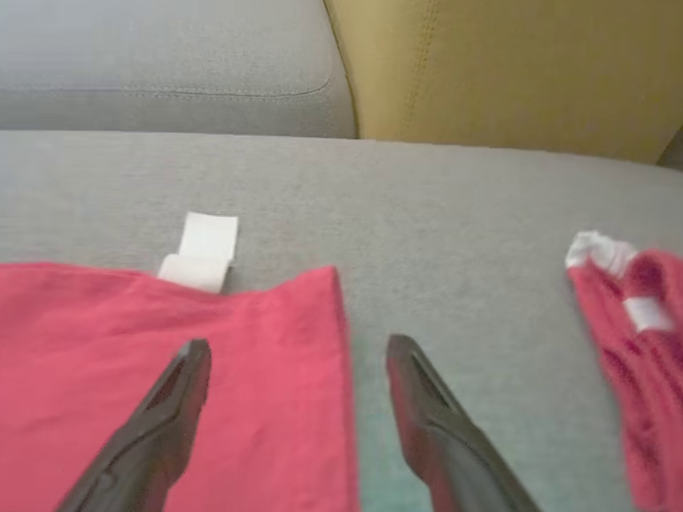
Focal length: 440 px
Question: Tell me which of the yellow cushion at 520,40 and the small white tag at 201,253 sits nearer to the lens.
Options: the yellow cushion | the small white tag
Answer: the small white tag

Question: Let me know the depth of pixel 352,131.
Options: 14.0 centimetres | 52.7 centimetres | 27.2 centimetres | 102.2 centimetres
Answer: 52.7 centimetres

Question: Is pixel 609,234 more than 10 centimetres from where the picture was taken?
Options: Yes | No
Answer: Yes

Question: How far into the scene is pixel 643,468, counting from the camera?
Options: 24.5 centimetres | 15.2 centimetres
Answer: 15.2 centimetres

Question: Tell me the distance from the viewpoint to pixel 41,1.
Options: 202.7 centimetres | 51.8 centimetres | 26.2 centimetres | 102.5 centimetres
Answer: 51.8 centimetres

